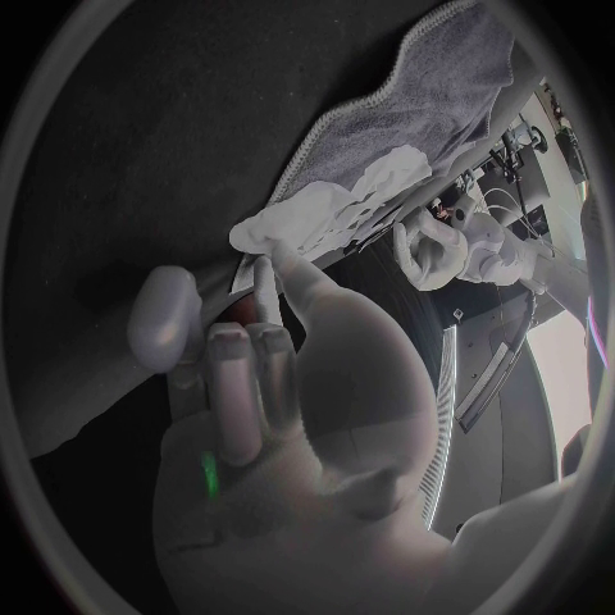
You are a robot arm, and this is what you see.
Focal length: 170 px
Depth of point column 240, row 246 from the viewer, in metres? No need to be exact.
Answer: Roughly 0.11 metres.
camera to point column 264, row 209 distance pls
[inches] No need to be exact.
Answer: 4 inches or so.
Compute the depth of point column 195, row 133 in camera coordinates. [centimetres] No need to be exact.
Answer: Its depth is about 3 centimetres.
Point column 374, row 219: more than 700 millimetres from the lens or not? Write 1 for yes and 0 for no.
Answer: 0
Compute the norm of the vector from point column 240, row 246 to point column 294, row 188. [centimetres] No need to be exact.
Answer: Approximately 5 centimetres.
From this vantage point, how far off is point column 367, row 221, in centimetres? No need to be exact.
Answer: It's roughly 27 centimetres from the lens.
